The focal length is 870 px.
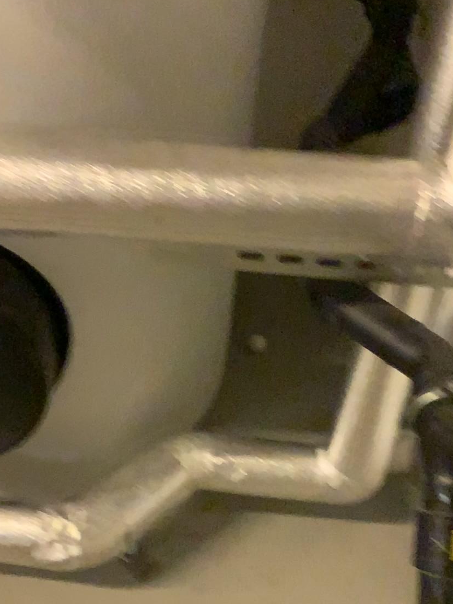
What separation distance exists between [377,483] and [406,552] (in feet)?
0.44

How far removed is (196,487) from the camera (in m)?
1.50

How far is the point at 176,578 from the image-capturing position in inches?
58.5

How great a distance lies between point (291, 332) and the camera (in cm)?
202

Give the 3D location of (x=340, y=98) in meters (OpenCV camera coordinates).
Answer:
(0.20, -0.35, 1.54)

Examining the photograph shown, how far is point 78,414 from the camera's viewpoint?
59.3 inches

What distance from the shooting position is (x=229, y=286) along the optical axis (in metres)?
1.81

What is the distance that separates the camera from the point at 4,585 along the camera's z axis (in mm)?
1431

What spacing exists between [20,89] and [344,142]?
0.73m

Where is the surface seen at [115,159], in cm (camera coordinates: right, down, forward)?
(-12, -15, 93)

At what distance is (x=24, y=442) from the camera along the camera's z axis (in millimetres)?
1486

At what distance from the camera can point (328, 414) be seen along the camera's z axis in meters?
1.80

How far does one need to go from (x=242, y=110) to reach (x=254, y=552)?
76 cm

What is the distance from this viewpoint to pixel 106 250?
1.34 metres

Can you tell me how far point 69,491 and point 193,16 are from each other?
0.83 metres

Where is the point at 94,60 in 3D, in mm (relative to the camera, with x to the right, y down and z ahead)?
(-166, -302, 1118)
